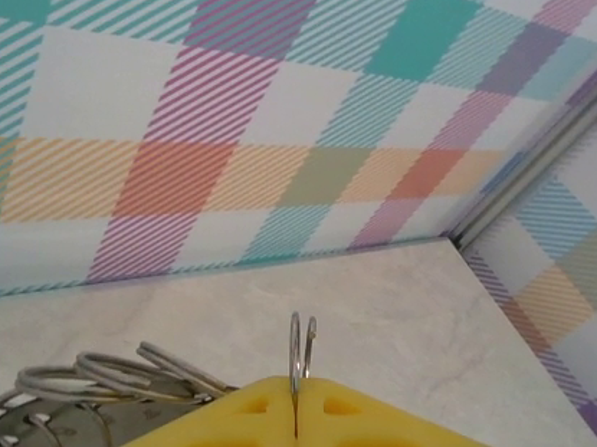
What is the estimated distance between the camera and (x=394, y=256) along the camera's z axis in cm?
78.0

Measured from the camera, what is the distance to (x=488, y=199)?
866 mm

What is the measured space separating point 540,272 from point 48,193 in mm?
699

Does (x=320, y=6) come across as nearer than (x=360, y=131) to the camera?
Yes

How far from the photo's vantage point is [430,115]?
1.969ft

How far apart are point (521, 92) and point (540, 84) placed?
0.096 ft

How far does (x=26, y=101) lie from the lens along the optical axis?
350 millimetres

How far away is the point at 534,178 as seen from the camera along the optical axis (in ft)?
2.684

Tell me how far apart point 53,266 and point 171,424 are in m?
0.464

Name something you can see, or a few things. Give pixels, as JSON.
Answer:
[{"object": "keyring", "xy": [299, 345]}]

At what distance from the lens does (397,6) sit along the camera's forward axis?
0.442 metres

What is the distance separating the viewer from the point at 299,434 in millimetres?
73

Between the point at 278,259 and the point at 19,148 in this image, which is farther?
the point at 278,259

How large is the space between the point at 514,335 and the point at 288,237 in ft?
1.186

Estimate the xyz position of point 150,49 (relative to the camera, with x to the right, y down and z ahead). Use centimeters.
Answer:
(-9.7, -11.4, 36.4)

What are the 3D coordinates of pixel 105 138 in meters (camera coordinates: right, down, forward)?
(-0.140, -0.062, 0.407)

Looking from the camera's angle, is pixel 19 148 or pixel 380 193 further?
pixel 380 193

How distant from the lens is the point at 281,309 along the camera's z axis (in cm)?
61.3
